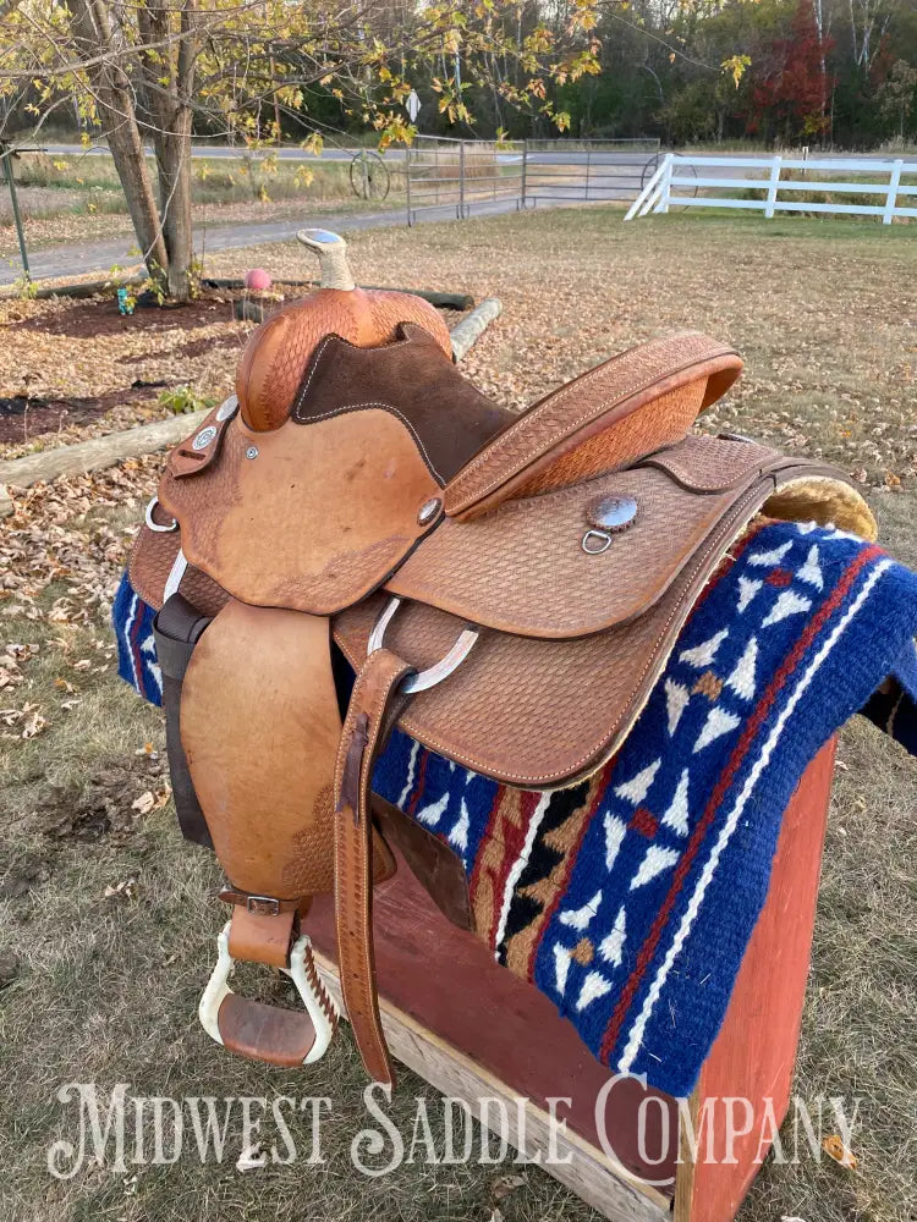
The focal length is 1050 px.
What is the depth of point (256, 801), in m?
1.074
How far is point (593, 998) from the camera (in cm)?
90.9
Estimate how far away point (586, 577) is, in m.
0.921
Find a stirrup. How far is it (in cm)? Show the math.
Position in the image: (298, 978)
Endpoints: (209, 979), (339, 1011)
Apparent size = √((339 − 209)² + (1011 − 979)²) = 134 px
True size ≈ 14.6 cm
Distance from the camera = focal length × true size ÷ apparent size = 1050 × 14.6 ÷ 134 = 114.4 cm
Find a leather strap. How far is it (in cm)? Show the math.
Position in the image: (356, 851)
Endpoints: (367, 1071), (378, 649)
Apparent size = √((378 − 367)² + (1071 − 649)²) = 422 px
True size ≈ 38.7 cm
Distance from the camera = focal length × true size ÷ apparent size = 1050 × 38.7 ÷ 422 = 96.3 cm
